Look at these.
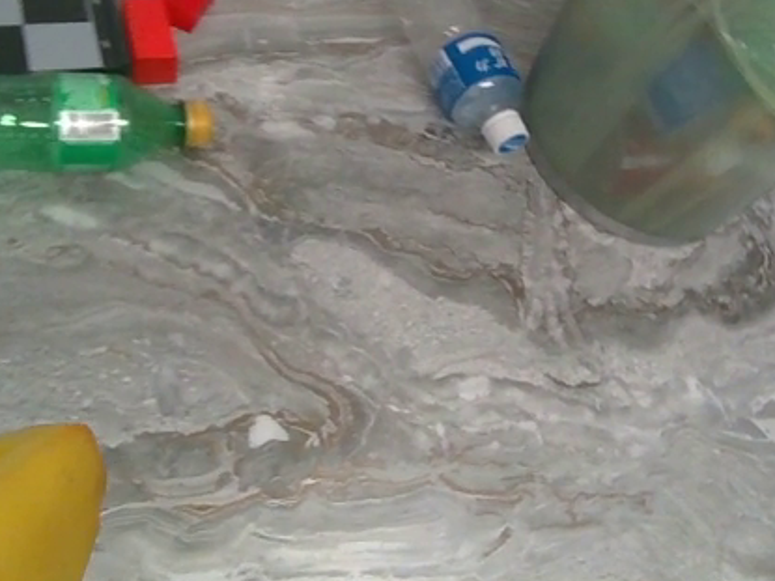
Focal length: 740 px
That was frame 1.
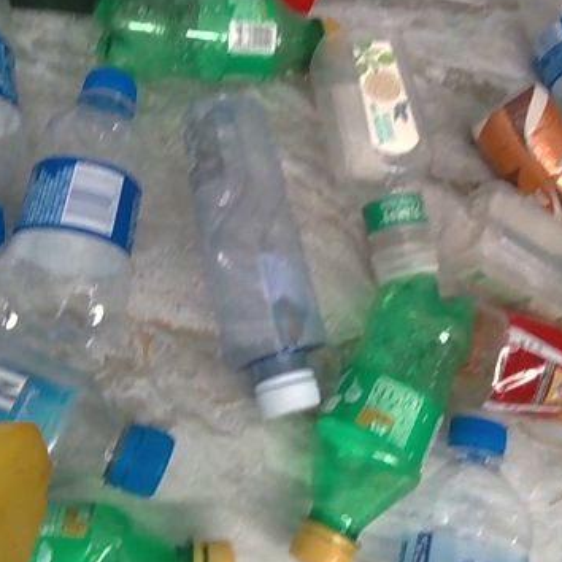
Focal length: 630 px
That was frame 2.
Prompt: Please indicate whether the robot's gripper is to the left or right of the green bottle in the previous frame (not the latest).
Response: right

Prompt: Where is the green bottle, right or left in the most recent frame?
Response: right

